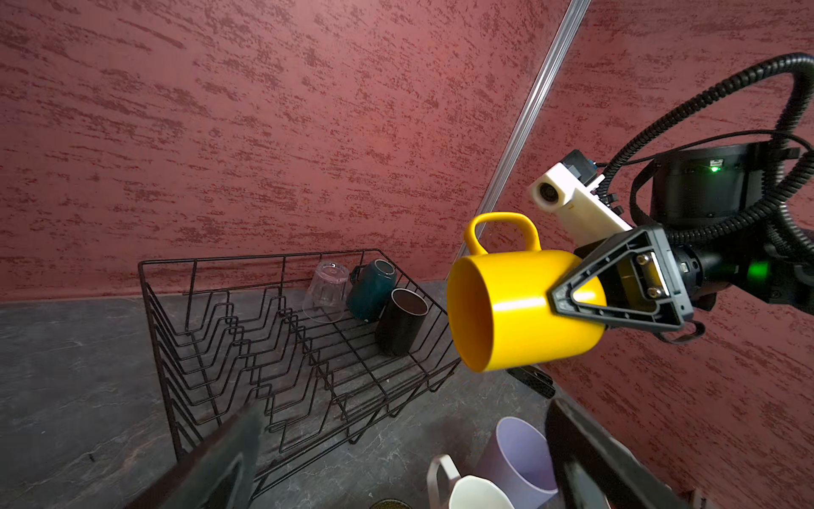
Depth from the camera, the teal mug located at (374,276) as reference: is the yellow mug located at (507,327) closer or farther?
closer

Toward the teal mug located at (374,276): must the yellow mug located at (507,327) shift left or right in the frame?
left

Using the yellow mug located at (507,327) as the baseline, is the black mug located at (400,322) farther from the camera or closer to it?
farther

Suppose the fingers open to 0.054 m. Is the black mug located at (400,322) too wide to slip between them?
yes

